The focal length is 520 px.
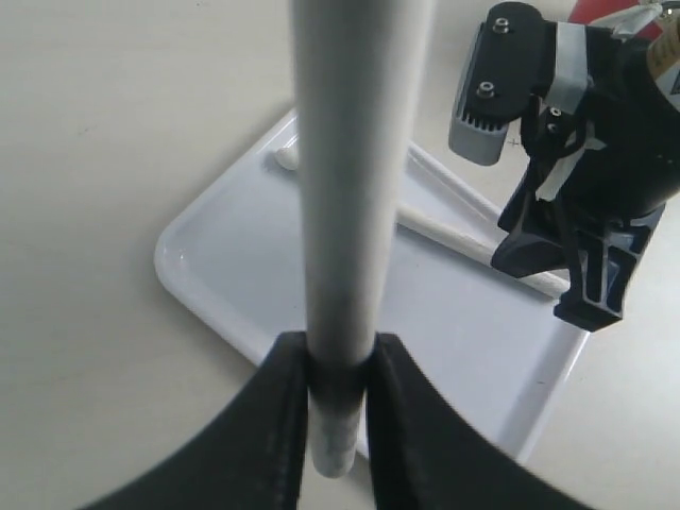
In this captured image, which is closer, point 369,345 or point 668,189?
point 369,345

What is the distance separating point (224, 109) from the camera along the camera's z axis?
377mm

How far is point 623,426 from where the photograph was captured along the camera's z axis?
351mm

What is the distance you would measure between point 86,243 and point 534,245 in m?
0.258

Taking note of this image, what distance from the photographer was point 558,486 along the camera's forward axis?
328 mm

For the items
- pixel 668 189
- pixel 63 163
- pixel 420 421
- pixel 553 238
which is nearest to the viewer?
pixel 420 421

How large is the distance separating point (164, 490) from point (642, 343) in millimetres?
399

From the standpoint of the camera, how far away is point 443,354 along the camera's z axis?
0.343 meters

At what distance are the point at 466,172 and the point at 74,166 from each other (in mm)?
274

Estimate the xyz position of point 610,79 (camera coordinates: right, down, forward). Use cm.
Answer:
(10.7, -6.0, 20.7)

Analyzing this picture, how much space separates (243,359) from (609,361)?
9.88 inches

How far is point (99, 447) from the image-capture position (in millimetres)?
284

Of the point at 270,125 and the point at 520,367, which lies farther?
the point at 270,125

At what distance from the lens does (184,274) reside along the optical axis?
326 millimetres

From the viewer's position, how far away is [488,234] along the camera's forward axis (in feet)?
1.257

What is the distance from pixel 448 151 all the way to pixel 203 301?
215 mm

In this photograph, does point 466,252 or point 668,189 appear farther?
point 466,252

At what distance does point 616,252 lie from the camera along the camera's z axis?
233 mm

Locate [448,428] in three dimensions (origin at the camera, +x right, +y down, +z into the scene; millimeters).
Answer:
(17, 30, 79)

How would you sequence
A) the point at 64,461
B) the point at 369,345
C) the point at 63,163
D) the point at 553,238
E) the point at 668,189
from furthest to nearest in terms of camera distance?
the point at 63,163, the point at 64,461, the point at 553,238, the point at 668,189, the point at 369,345

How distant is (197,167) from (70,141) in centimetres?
8.1

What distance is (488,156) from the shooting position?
0.227m

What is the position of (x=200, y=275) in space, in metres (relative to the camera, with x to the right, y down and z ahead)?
(-0.087, 0.028, 0.329)
